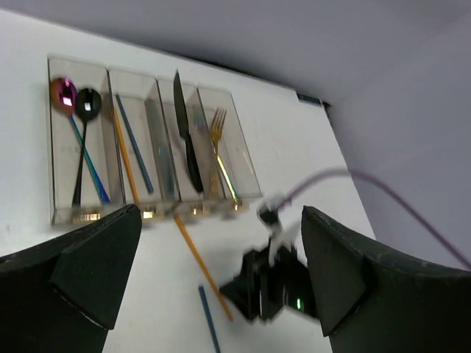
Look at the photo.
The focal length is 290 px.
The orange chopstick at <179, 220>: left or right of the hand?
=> Left.
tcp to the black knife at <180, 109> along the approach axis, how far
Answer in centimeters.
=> 32.9 centimeters.
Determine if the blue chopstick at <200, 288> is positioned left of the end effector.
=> Yes.
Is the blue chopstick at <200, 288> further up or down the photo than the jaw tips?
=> Down.
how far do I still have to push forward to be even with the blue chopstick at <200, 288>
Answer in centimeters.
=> 6.6 centimeters.
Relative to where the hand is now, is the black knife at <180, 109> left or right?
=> Left.
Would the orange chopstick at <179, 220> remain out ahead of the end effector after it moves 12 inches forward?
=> No.
